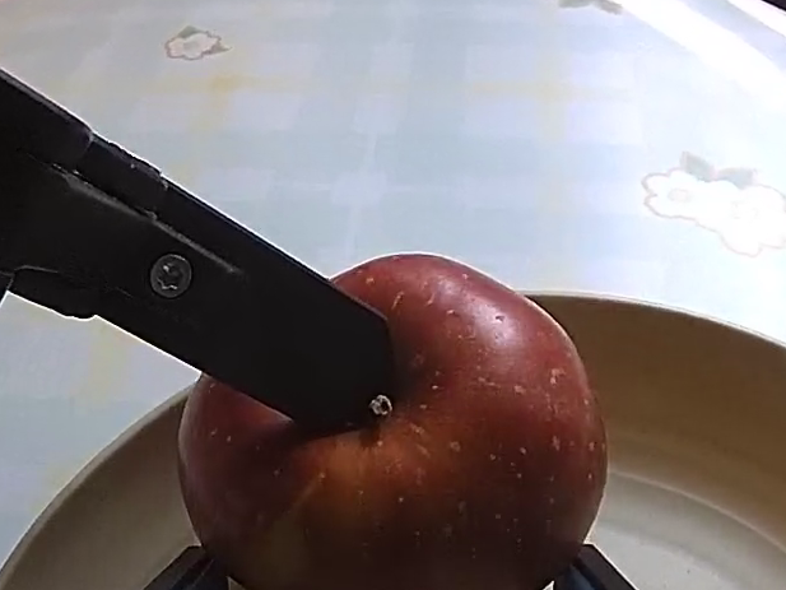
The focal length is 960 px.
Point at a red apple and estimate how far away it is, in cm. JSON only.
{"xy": [423, 520], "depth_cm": 11.3}
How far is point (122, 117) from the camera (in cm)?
30.3
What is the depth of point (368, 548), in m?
0.113
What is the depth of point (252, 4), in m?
0.355
